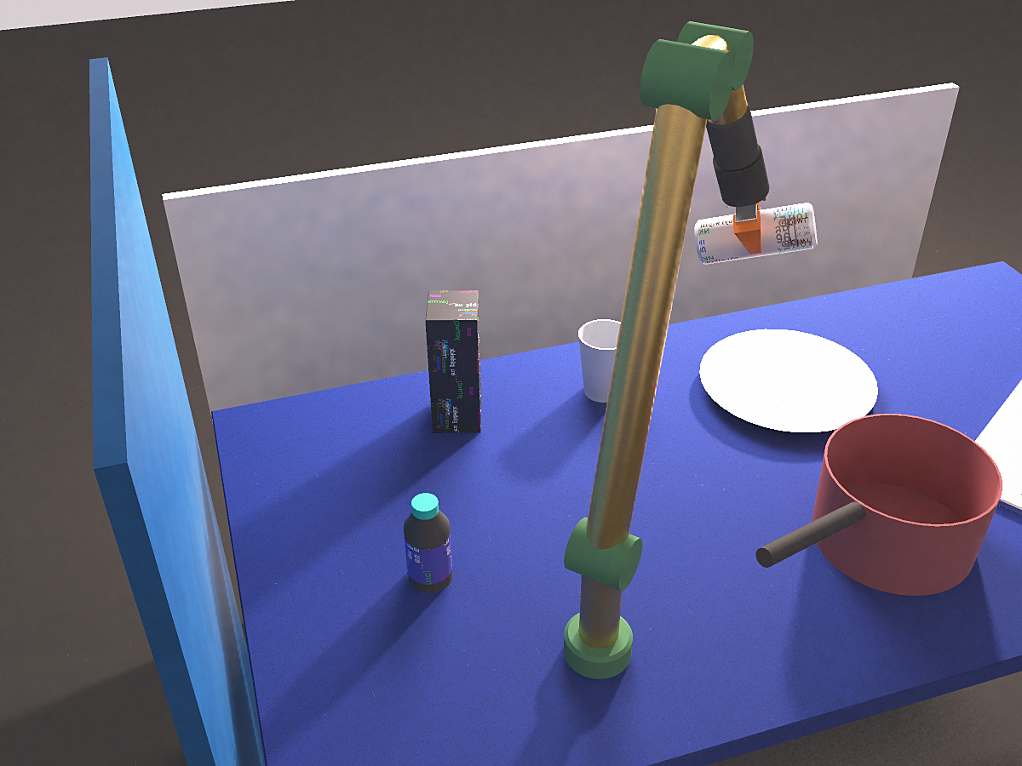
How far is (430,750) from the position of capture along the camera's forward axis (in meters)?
1.091

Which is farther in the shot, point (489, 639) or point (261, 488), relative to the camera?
point (261, 488)

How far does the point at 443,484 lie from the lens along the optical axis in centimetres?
141.2

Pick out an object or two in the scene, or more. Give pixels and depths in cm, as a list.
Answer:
- bottle (427, 545): 121.5 cm
- pot (904, 488): 139.4 cm

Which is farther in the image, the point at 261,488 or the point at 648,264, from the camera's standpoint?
the point at 261,488

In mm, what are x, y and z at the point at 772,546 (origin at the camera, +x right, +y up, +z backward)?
(272, -171, -1118)

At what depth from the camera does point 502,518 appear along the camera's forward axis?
53.54 inches

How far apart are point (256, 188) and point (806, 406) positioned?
870mm

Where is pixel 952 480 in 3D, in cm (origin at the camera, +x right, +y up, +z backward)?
(55.1, -12.2, -134.1)

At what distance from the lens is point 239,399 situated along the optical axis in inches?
71.52

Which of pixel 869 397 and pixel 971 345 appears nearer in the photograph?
pixel 869 397

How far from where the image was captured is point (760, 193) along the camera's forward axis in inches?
46.30

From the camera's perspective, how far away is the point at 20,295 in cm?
313.4

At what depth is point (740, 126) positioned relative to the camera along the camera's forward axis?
1.104 metres

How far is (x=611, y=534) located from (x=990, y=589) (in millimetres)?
511

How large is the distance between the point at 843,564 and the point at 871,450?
17.4cm

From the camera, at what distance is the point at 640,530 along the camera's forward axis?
52.80 inches

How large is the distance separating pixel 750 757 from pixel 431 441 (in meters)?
0.881
